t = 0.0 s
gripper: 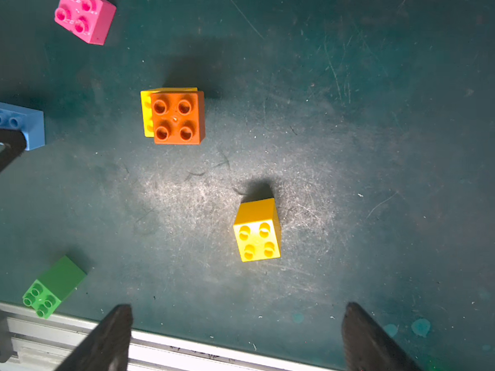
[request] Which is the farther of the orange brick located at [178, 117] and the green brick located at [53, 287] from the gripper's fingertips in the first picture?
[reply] The green brick
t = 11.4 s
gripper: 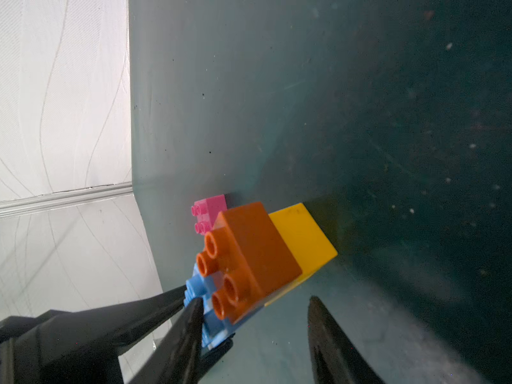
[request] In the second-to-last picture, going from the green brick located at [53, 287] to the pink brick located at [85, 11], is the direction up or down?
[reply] Up
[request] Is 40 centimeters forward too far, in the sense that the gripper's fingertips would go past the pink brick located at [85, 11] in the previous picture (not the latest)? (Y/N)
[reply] Y
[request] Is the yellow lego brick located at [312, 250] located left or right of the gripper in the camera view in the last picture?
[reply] Right
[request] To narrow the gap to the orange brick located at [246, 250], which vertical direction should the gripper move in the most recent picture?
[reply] Up
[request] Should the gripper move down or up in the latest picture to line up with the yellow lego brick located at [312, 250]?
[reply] Up
